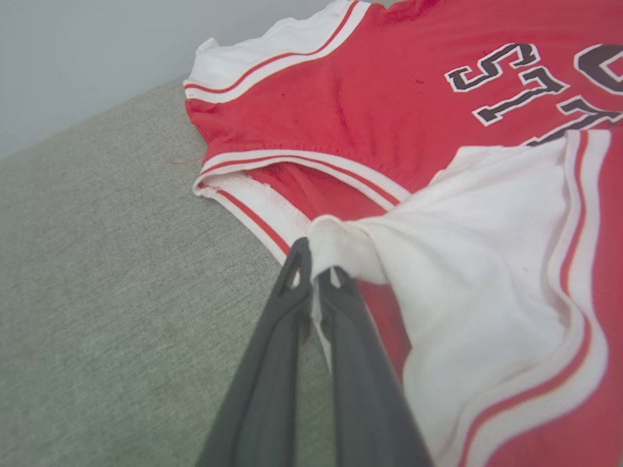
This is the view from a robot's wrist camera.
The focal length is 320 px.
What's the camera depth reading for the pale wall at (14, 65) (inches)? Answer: 12.8 in
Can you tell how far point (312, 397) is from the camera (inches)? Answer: 4.5 in
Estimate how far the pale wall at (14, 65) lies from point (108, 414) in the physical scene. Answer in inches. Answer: 15.4 in
